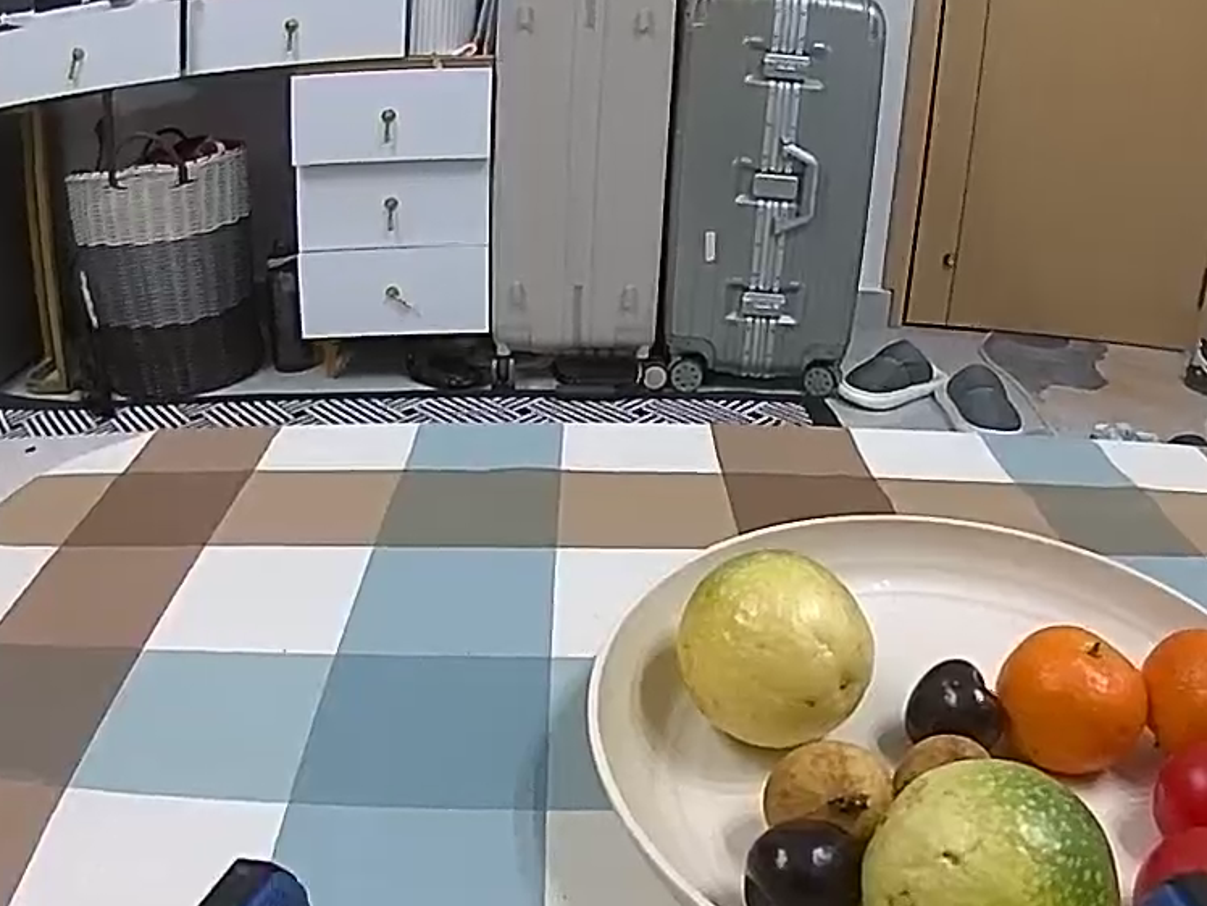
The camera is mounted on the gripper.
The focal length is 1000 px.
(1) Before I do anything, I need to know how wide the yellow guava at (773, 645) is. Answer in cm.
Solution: 5 centimeters
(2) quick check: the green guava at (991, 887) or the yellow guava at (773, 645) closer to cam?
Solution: the green guava
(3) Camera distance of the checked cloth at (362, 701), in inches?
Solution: 11 inches
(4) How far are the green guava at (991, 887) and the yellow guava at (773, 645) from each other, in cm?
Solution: 9 centimeters
